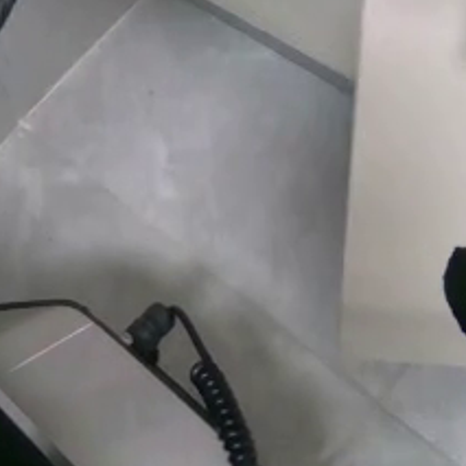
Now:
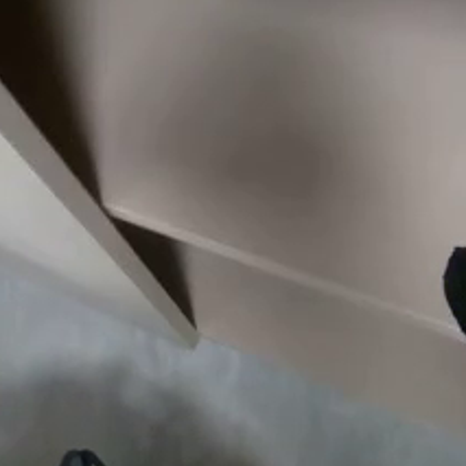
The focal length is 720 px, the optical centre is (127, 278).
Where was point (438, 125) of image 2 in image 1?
out of view
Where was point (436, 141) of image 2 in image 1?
out of view
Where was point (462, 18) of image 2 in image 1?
out of view
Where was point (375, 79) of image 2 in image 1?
out of view
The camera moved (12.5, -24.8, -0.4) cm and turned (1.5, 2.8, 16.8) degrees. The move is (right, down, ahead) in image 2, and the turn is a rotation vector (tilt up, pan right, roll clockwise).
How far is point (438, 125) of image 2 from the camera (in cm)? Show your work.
In image 1: out of view, so can't triangulate
Estimated depth ≈ 38.1 cm
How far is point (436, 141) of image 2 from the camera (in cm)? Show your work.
In image 1: out of view, so can't triangulate
Estimated depth ≈ 37.9 cm
